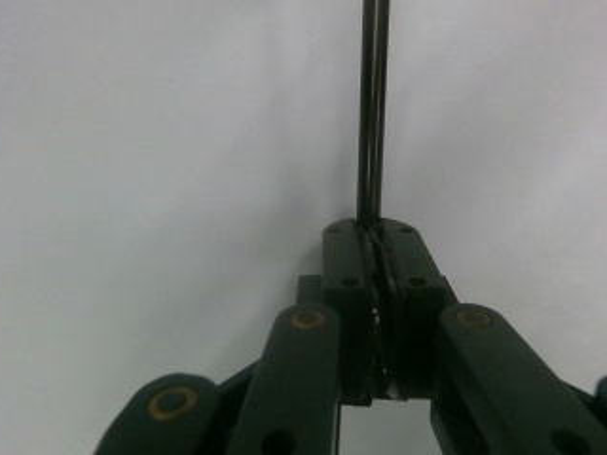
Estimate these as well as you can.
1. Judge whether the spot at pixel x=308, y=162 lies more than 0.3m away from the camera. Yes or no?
no
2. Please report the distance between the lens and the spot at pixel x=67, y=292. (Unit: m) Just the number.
0.121
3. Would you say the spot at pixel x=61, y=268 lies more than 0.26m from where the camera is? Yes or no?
no
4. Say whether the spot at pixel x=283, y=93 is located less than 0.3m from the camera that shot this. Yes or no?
yes
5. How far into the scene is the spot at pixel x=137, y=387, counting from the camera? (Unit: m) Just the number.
0.126
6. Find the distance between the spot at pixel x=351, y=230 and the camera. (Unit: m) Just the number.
0.098
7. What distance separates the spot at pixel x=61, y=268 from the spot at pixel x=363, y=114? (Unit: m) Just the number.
0.096
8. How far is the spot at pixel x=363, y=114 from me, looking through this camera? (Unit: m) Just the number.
0.117
